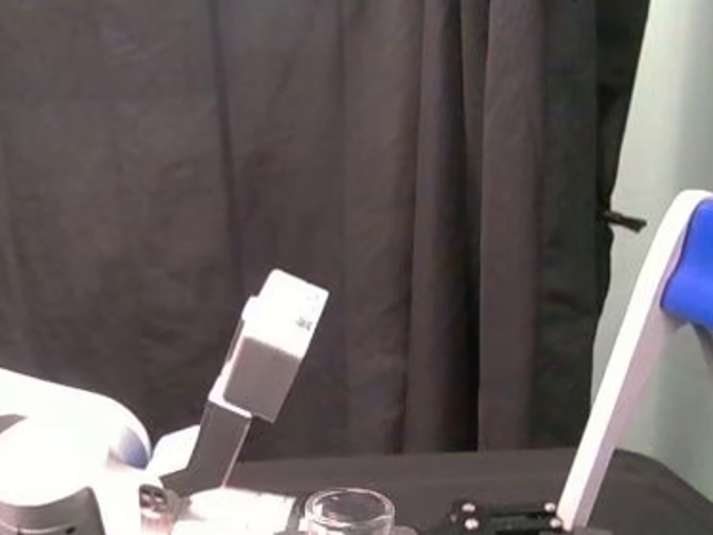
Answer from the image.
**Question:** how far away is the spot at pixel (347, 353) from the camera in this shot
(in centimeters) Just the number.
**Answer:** 118.0

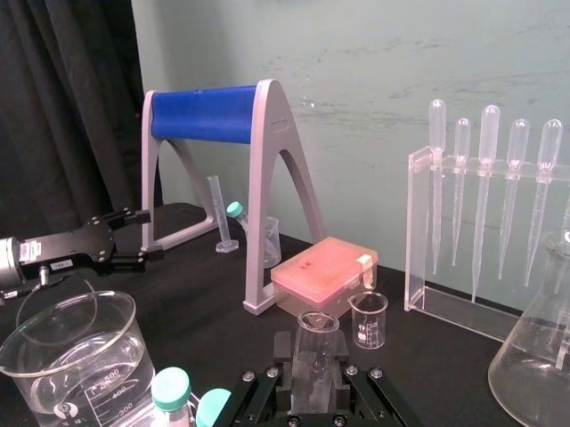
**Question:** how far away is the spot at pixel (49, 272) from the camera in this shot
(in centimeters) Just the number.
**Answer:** 39.8

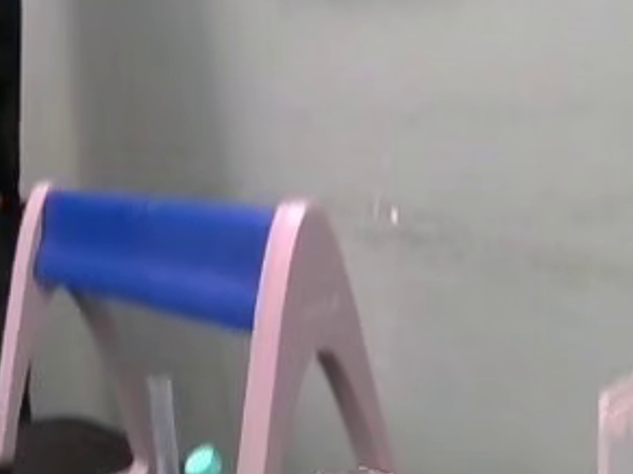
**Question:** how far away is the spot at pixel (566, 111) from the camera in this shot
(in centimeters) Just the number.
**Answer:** 74.4

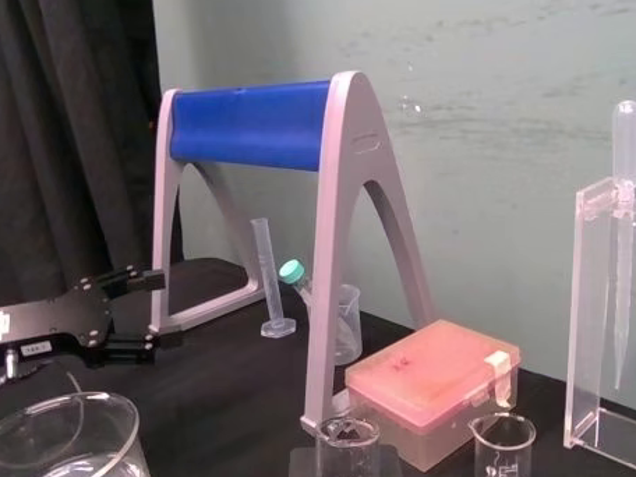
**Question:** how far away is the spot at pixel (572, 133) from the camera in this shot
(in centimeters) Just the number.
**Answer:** 66.7

